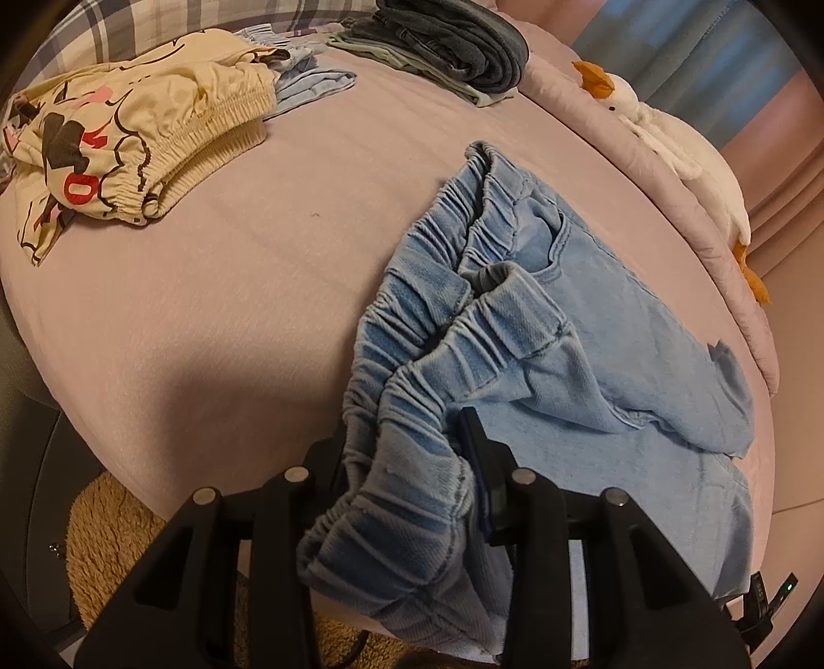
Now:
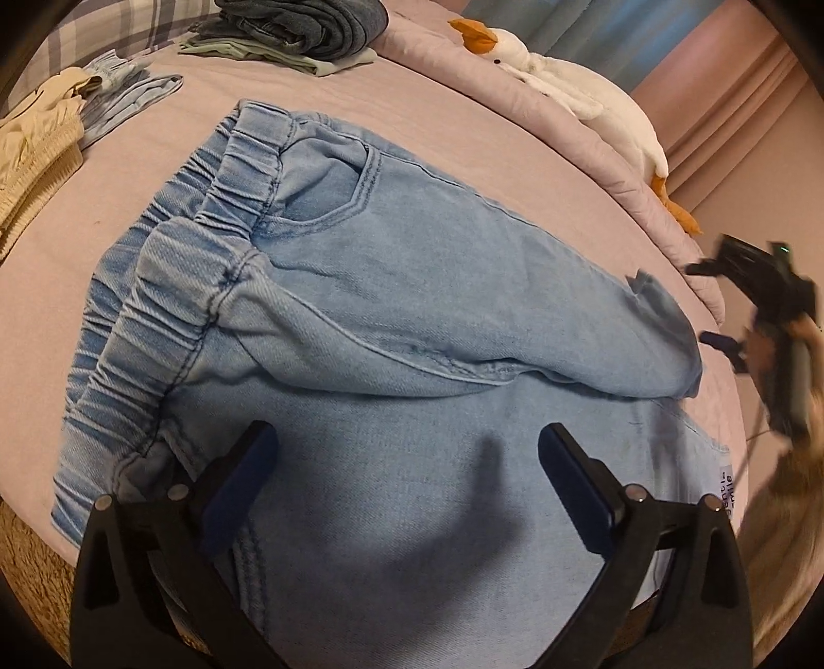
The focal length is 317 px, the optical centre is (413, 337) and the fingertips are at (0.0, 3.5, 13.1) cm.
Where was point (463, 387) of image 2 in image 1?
[625, 428]
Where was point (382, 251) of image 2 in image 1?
[580, 312]
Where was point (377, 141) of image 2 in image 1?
[565, 207]
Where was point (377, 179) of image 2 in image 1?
[566, 244]
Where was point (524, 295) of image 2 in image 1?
[655, 361]
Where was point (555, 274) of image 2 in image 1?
[671, 344]
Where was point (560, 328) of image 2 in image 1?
[676, 391]
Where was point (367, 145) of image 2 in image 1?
[560, 210]
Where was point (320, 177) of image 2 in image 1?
[535, 234]
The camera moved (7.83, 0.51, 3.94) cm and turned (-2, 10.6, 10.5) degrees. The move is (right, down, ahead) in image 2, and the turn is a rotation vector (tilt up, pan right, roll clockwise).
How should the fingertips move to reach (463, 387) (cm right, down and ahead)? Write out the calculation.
In image 1: (625, 428)
Lens distortion: too large to triangulate
Estimated depth ≈ 13.3 cm
Right of the camera = (x − centre x) × depth / focal length = (463 − 413) × 13.3 / 317 = 2.1 cm
Down from the camera = (y − centre y) × depth / focal length = (387 − 337) × 13.3 / 317 = 2.1 cm
Offset = (right, down, depth) − fingertips = (2.1, 2.1, 13.3) − (0.0, 3.5, 13.1) = (2.1, -1.4, 0.2) cm
Between the fingers? maybe
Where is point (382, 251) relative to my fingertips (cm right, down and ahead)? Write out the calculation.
In image 1: (580, 312)
Lens distortion: too large to triangulate
Estimated depth ≈ 15.1 cm
Right of the camera = (x − centre x) × depth / focal length = (382 − 413) × 15.1 / 317 = -1.5 cm
Down from the camera = (y − centre y) × depth / focal length = (251 − 337) × 15.1 / 317 = -4.1 cm
Offset = (right, down, depth) − fingertips = (-1.5, -4.1, 15.1) − (0.0, 3.5, 13.1) = (-1.5, -7.6, 2.0) cm
Between the fingers? no
